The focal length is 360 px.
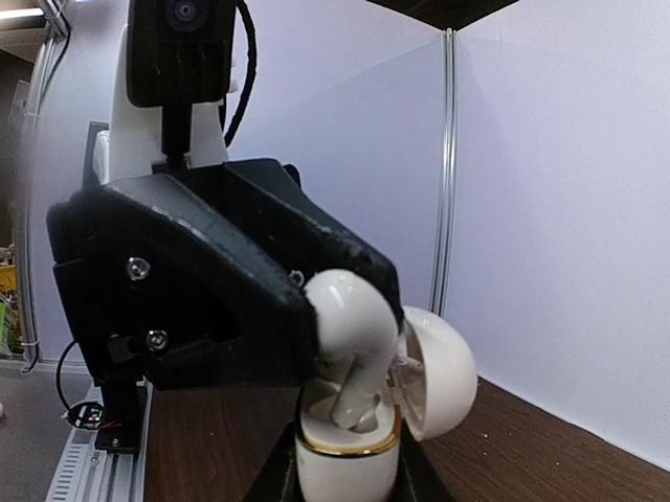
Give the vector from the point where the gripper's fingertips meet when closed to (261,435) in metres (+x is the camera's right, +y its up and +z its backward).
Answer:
(-0.125, -0.239, -0.403)

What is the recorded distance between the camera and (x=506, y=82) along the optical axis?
73.0 centimetres

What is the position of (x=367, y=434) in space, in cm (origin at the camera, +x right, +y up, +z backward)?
(0.6, -3.8, -6.5)

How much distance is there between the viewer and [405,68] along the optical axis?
844mm

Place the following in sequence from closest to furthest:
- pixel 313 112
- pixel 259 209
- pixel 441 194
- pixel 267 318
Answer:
pixel 267 318 < pixel 259 209 < pixel 313 112 < pixel 441 194

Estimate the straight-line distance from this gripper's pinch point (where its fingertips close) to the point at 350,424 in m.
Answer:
0.031

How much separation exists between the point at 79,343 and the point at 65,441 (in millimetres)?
484

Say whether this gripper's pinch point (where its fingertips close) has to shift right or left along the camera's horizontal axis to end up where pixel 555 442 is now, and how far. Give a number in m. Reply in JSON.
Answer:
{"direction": "right", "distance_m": 0.369}

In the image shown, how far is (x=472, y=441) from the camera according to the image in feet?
1.639

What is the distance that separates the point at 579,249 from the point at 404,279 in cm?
45.3

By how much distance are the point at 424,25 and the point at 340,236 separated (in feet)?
3.391

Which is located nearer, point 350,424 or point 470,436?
point 350,424

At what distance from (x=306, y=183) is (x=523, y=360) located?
622 millimetres

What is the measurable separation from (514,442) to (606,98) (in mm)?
648

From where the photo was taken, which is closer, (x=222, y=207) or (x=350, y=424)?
(x=350, y=424)

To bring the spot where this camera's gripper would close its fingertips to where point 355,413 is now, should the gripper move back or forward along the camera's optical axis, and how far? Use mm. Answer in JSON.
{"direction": "back", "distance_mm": 25}

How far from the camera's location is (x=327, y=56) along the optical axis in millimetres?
755

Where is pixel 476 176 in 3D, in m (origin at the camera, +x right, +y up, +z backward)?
(0.347, 0.183, -0.843)

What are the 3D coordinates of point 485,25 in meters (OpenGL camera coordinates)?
(0.389, 0.597, -0.767)

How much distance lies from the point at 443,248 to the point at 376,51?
55.0 cm

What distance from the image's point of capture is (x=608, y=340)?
502 millimetres

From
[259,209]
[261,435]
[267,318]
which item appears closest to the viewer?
[267,318]

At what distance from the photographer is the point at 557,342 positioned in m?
0.609

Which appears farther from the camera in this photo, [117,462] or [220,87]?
[117,462]

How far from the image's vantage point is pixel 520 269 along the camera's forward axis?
0.712 m

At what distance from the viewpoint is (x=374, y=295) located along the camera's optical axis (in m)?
0.057

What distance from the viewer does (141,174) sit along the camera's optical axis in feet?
0.366
